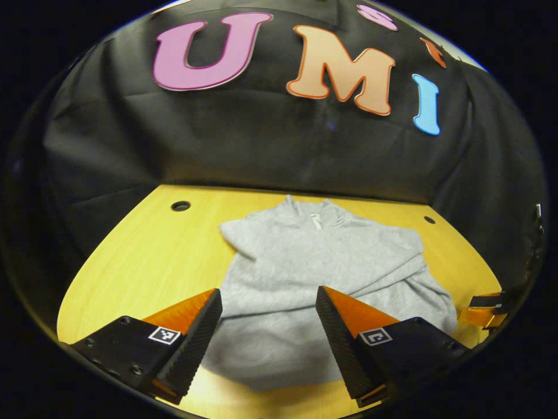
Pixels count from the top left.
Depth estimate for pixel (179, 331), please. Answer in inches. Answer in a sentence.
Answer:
It's about 2.7 inches away.
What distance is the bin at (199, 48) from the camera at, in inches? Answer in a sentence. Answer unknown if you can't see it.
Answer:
unknown
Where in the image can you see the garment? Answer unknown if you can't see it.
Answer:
(307, 273)
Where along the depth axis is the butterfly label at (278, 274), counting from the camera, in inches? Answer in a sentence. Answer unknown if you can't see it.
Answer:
unknown
